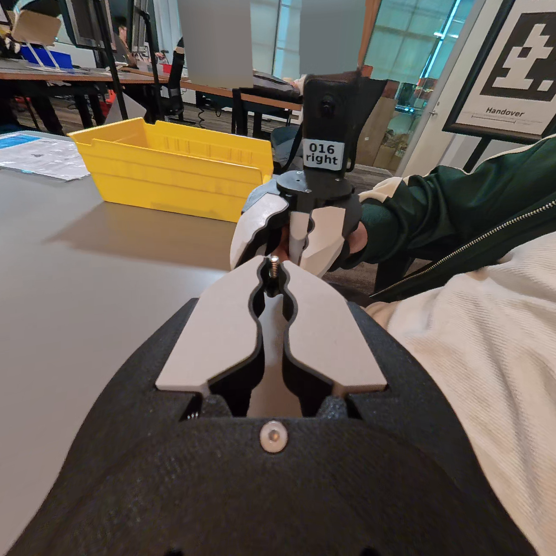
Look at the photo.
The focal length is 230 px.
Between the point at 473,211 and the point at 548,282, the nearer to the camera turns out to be the point at 548,282.
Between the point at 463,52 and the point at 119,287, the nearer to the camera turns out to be the point at 119,287.
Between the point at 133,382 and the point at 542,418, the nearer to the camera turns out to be the point at 133,382.
